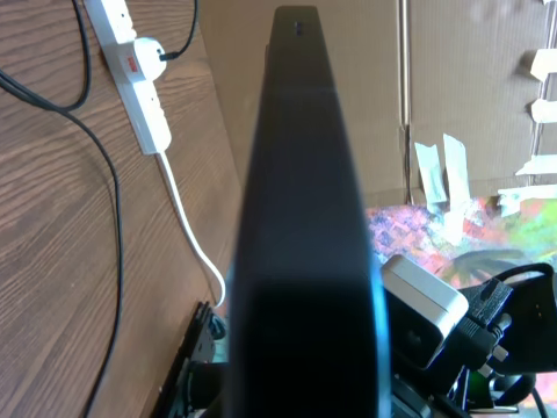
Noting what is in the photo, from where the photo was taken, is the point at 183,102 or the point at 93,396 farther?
the point at 183,102

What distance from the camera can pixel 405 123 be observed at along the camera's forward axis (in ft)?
2.834

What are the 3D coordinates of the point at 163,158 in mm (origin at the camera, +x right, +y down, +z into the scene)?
(-176, -78, 592)

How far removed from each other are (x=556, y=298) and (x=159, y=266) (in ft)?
1.621

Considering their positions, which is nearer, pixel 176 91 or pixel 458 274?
pixel 176 91

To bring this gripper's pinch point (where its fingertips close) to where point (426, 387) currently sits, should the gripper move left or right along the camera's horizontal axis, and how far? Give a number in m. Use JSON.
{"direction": "right", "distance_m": 0.072}

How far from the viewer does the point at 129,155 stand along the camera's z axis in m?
0.519

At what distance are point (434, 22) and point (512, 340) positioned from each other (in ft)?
2.435

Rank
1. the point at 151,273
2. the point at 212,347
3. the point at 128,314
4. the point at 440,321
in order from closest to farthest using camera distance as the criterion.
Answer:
the point at 440,321 < the point at 128,314 < the point at 151,273 < the point at 212,347

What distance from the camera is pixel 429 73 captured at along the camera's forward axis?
805mm

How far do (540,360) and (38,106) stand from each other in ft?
1.500

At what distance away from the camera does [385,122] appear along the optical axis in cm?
87.0

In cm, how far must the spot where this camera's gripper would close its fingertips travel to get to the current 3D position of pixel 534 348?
18.4

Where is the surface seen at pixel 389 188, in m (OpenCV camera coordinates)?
(0.284, -0.052, 0.951)

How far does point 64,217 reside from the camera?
0.395 meters

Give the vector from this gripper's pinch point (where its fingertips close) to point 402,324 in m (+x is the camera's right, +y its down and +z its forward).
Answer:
(0.053, 0.020, 0.077)

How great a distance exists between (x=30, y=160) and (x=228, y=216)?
536 millimetres

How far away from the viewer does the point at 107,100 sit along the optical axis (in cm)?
48.3

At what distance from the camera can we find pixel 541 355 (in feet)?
0.665

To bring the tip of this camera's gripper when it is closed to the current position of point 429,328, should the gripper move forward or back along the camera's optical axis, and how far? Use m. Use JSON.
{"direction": "forward", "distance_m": 0.062}

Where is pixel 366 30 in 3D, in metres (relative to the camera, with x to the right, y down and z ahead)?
(0.186, -0.377, 0.785)

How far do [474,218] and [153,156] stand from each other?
2.635 ft

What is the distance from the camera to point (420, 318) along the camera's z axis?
6.27 inches

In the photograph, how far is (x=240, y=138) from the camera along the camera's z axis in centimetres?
95.6

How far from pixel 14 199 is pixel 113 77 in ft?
0.742

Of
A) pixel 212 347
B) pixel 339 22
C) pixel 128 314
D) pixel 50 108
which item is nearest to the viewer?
pixel 50 108

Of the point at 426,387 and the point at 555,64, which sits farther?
the point at 555,64
